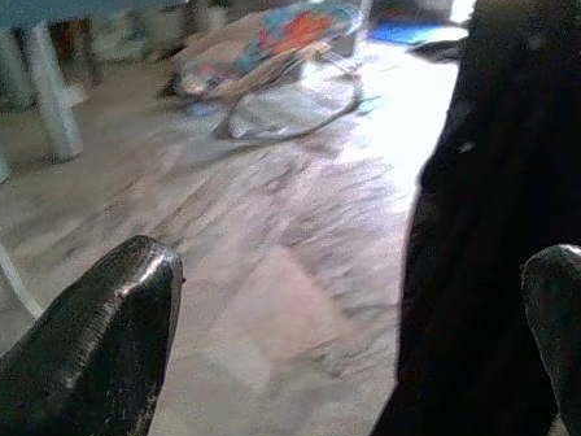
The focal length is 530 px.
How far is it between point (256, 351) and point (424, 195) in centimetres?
57.0

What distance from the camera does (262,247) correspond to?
1.27 metres

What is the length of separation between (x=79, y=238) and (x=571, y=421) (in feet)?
4.25

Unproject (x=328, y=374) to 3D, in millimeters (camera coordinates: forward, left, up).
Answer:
(991, -72, -299)

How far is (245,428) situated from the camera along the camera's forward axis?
90.0 centimetres

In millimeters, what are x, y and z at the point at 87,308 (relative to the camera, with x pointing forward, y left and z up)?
(72, 28, -12)

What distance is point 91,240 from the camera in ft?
4.12

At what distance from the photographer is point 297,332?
42.00 inches

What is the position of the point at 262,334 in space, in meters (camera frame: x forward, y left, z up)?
(1.059, 0.057, -0.236)

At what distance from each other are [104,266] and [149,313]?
0.034 ft

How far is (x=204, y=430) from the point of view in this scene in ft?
2.94

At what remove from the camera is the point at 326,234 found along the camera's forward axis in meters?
1.32

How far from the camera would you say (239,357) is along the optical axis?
1.01 metres

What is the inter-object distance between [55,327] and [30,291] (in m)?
1.18

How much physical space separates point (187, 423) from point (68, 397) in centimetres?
91.9

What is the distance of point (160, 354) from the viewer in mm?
90

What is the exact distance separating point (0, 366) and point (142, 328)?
0.02 meters

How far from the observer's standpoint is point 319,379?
98.0 cm
